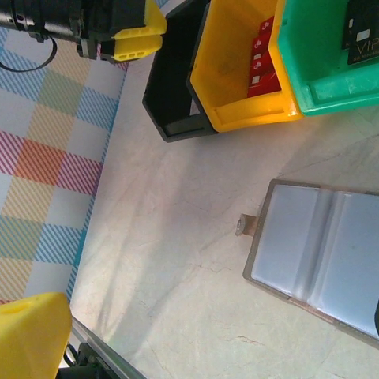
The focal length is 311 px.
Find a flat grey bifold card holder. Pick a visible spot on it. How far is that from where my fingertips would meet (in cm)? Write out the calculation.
Where the fingertips would meet: at (222, 307), depth: about 9.3 cm
Flat grey bifold card holder: at (344, 257), depth: about 23.4 cm
Ahead = object depth - fingertip depth = 23.4 - 9.3 = 14.1 cm
Right of the fingertips: about 9.4 cm
Down from the fingertips: about 1.5 cm
Straight-line distance = sqrt(ahead^2 + right^2 + down^2) = sqrt(14.1^2 + 9.4^2 + 1.5^2) = 17.0 cm
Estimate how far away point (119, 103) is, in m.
0.75
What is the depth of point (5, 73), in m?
0.67
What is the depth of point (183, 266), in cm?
39.6
